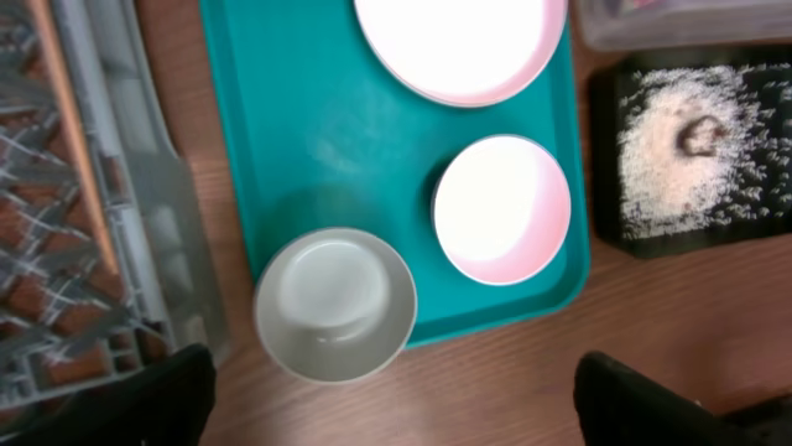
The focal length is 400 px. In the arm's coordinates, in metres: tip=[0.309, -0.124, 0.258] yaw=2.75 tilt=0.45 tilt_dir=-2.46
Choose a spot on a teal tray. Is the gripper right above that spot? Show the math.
Teal tray: pixel (342, 144)
Spot straight below the gripper: (328, 246)
Error right in the image ≈ 0.012 m
Error up in the image ≈ 0.085 m
Image right, in the arm's axes = (cos(yaw), sin(yaw)) = (cos(2.75), sin(2.75)) = (-0.924, 0.382)
Image up, in the arm's axes = (-sin(yaw), cos(yaw)) = (-0.382, -0.924)
Move = error right × image right + error up × image up = 0.012 × (-0.924, 0.382) + 0.085 × (-0.382, -0.924) = (-0.044, -0.074) m
New position = tip + move = (0.309, -0.124) + (-0.044, -0.074) = (0.265, -0.198) m
Distance to move = √((-0.044)² + (-0.074)²) = 0.086 m
Lined up (within 0.02 m)? 0.086 ≥ 0.02, so no
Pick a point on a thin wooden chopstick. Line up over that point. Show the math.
Thin wooden chopstick: pixel (94, 203)
Spot straight below the gripper: (328, 246)
Error right in the image ≈ -0.169 m
Error up in the image ≈ 0.034 m
Image right, in the arm's axes = (cos(yaw), sin(yaw)) = (cos(2.75), sin(2.75)) = (-0.924, 0.382)
Image up, in the arm's axes = (-sin(yaw), cos(yaw)) = (-0.382, -0.924)
Move = error right × image right + error up × image up = -0.169 × (-0.924, 0.382) + 0.034 × (-0.382, -0.924) = (0.143, -0.096) m
New position = tip + move = (0.309, -0.124) + (0.143, -0.096) = (0.452, -0.220) m
Distance to move = √(0.143² + (-0.096)²) = 0.172 m
Already lined up (within 0.02 m)? 0.172 ≥ 0.02, so no
